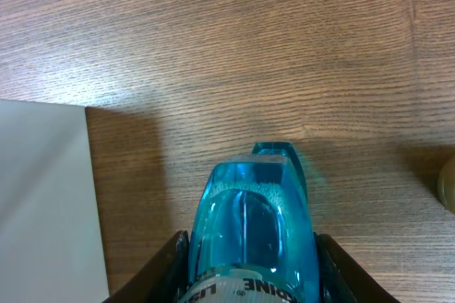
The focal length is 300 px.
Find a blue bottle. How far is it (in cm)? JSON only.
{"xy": [253, 257], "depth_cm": 7.3}
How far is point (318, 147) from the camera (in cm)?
20.6
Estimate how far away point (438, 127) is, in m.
0.193
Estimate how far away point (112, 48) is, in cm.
23.0
